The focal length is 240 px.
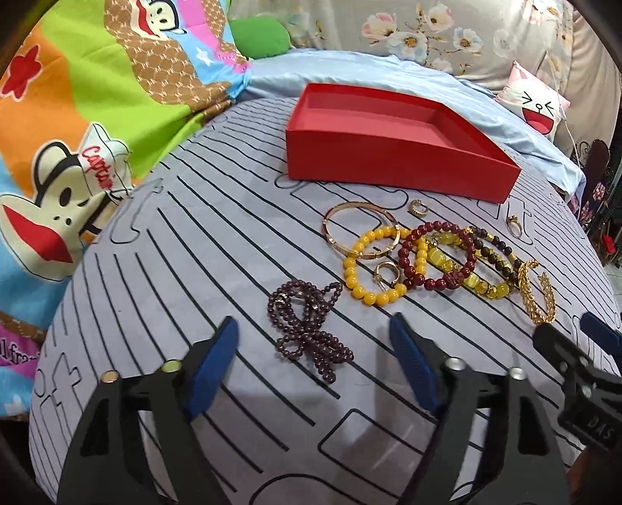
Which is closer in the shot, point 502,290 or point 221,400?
point 221,400

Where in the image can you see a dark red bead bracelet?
[436, 256]

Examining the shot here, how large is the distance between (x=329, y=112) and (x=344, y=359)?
36.2 cm

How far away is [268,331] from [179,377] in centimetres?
6.4

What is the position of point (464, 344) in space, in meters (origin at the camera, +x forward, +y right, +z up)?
(0.116, 0.093, -0.056)

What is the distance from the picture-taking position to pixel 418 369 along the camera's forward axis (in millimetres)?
76

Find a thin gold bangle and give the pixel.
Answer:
[359, 230]

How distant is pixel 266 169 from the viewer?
0.22 meters

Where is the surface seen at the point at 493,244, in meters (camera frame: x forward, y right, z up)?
(0.168, 0.163, 0.007)

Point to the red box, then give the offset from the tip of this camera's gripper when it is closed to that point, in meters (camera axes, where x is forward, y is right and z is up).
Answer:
(393, 152), offset (0.045, 0.068, 0.117)

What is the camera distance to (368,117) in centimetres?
33.2

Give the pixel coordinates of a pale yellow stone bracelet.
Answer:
[472, 280]

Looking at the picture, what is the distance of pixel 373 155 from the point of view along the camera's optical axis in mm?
181

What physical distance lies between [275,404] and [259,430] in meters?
0.02

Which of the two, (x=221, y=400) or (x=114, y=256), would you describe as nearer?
(x=221, y=400)

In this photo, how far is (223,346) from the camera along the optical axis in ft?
0.31

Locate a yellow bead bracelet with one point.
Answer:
[379,269]

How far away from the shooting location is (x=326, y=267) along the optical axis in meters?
0.15

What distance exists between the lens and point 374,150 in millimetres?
178

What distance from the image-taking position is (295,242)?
6.45 inches

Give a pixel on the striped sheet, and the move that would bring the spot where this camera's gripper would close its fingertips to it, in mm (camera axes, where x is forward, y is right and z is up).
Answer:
[194,241], offset (31, -85, 43)

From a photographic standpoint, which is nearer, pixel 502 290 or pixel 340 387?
pixel 340 387

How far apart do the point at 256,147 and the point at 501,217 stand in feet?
0.93
